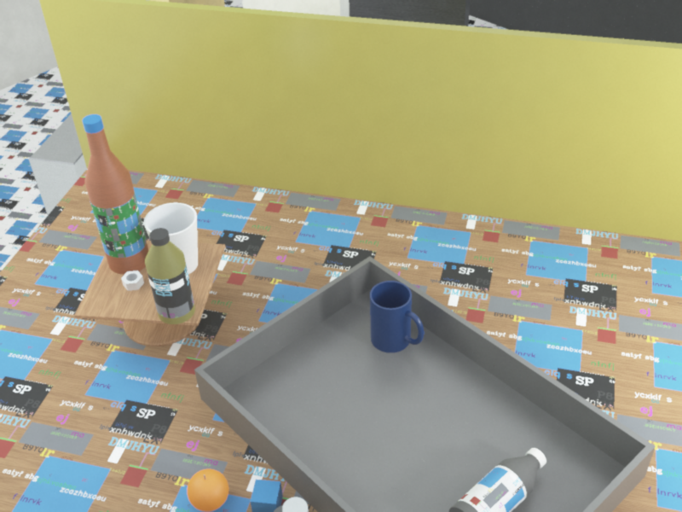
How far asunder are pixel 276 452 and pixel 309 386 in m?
0.188

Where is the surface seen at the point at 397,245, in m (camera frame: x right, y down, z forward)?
(0.115, -0.022, 1.708)

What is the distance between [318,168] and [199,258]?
0.390 metres

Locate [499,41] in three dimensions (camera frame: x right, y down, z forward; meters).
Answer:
(0.286, -0.386, 1.511)

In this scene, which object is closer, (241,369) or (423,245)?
(241,369)

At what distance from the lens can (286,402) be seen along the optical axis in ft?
4.615

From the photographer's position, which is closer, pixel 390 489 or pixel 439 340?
pixel 390 489

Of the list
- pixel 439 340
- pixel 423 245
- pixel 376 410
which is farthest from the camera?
pixel 423 245

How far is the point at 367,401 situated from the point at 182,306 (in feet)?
1.132

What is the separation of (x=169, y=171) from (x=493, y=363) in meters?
0.902

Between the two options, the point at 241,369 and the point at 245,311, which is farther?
the point at 245,311

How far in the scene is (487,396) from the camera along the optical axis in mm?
1401

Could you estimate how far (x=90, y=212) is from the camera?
5.997 ft

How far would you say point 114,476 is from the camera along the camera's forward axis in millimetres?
1311

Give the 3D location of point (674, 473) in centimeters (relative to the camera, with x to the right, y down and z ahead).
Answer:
(50.9, 33.1, 127.9)

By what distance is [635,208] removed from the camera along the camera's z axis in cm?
166.5

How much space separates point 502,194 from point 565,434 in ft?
1.855

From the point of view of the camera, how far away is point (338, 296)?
60.84 inches

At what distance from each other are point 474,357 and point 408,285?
0.174 metres

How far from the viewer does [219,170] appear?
187.8 centimetres

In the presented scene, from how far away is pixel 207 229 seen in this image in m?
1.771

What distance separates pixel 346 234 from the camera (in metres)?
1.741

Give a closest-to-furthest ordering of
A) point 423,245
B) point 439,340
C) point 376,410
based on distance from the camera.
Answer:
point 376,410 < point 439,340 < point 423,245
